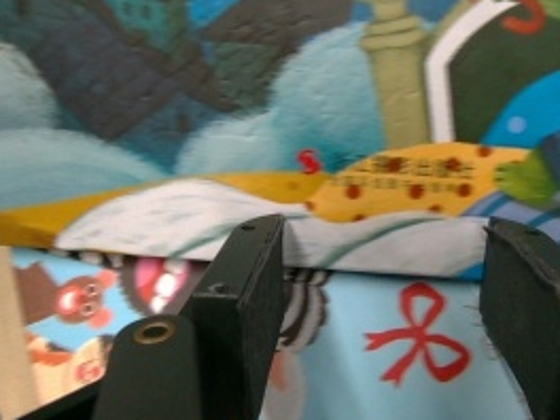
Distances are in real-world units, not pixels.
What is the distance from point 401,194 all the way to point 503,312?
0.096 feet

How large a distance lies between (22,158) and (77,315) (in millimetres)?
40

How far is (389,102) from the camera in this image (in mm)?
86

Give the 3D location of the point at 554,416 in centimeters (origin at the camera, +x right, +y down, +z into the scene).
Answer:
(4.0, 3.0, 6.2)

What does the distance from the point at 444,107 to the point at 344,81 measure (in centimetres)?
1.9

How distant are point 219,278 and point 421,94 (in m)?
0.05

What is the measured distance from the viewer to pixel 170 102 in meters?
0.10

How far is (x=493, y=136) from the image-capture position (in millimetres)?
83

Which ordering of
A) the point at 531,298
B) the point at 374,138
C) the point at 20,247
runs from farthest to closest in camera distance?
the point at 20,247, the point at 374,138, the point at 531,298

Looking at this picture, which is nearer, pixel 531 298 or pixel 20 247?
pixel 531 298

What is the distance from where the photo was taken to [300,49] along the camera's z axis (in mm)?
88

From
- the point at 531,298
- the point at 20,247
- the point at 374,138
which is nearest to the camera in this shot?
the point at 531,298

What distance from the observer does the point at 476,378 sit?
9.6 centimetres

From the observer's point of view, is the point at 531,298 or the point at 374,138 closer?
the point at 531,298

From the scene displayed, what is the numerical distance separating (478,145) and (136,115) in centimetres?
6.9

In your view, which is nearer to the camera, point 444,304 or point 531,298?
point 531,298

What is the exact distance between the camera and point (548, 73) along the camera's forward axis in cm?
7.8

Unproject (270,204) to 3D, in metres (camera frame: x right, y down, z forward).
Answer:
(-0.002, -0.001, 0.097)

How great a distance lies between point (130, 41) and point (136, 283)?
0.05 metres

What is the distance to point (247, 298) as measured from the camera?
0.219ft

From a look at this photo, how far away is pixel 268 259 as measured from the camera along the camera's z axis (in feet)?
0.26

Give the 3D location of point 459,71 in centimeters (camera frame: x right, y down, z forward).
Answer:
(3.3, -2.5, 8.1)

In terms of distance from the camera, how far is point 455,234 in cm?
9.0
